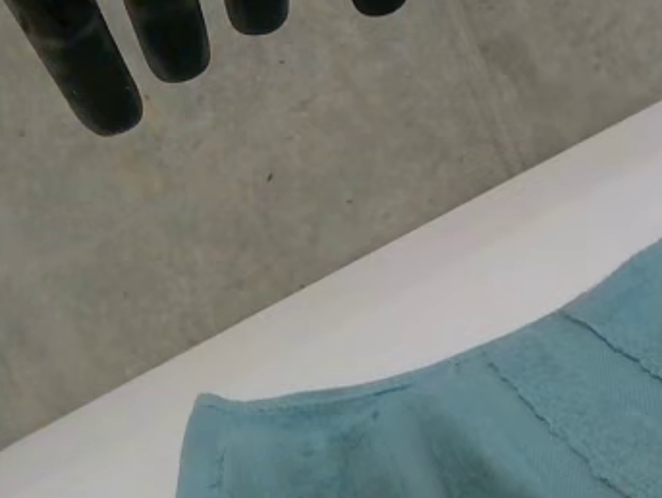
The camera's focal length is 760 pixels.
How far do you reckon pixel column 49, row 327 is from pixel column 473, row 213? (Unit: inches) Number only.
14.8
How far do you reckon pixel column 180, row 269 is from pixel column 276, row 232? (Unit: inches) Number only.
3.5
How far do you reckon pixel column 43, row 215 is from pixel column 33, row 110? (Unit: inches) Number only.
3.3
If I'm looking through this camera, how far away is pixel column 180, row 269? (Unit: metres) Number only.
0.672
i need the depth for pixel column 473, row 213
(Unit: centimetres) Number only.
65.7
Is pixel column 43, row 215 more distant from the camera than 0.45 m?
yes
